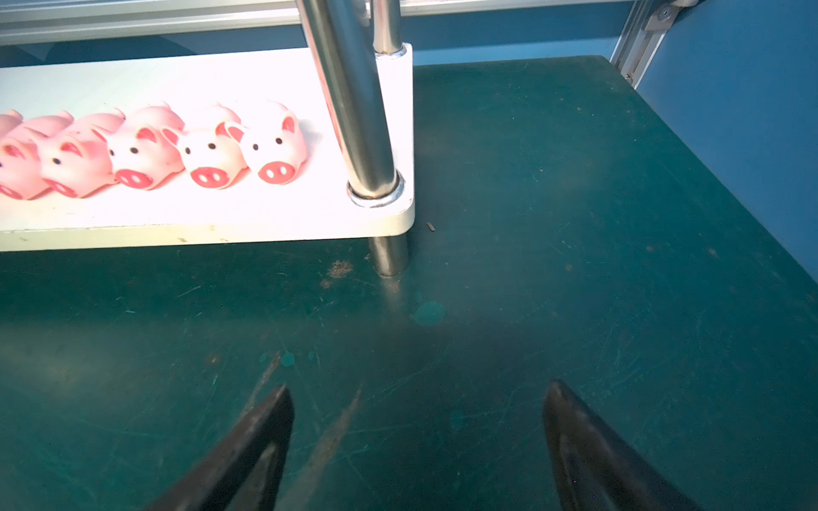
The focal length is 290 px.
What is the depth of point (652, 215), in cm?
21.2
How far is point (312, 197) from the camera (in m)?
0.146
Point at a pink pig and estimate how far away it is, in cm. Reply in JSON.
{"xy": [146, 158], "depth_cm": 14.9}
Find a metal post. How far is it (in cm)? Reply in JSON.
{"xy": [333, 30], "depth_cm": 9.2}
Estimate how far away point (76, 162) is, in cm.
14.7
